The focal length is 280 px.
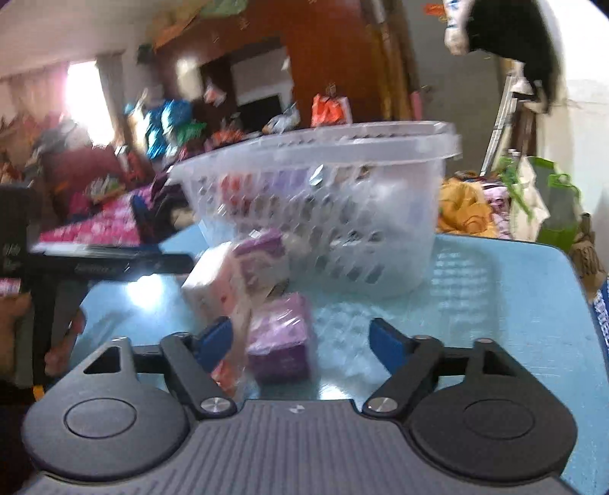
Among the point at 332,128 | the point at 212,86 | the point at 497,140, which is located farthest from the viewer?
the point at 212,86

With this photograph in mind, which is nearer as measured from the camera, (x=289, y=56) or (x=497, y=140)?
(x=497, y=140)

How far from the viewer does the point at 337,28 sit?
1.796 metres

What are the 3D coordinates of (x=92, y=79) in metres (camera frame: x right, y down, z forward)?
(-2.607, -2.173, 2.307)

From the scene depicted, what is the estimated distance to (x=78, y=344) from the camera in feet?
0.736

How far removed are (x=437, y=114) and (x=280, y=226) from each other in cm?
249.9

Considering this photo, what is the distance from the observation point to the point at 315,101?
2.206 m

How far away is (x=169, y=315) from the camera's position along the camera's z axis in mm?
253

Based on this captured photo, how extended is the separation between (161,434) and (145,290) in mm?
306

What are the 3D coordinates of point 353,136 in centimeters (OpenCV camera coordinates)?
(6.4, -14.4, 32.5)

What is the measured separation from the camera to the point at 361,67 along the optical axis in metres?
1.904

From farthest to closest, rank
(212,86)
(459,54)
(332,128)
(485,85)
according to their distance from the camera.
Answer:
(212,86), (485,85), (459,54), (332,128)

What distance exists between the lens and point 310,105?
2.277m

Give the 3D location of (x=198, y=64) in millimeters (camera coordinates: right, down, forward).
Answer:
(-1159, -2137, 2545)

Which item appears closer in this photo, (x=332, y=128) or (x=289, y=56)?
(x=332, y=128)

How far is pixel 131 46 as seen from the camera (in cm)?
259.6

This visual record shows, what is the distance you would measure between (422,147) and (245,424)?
0.509 feet

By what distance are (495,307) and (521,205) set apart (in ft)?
1.750

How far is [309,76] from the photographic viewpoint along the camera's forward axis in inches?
84.13

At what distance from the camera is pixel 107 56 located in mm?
2362

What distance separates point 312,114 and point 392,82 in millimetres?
795

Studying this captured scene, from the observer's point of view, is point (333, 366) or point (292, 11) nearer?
point (333, 366)

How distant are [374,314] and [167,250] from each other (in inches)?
13.32
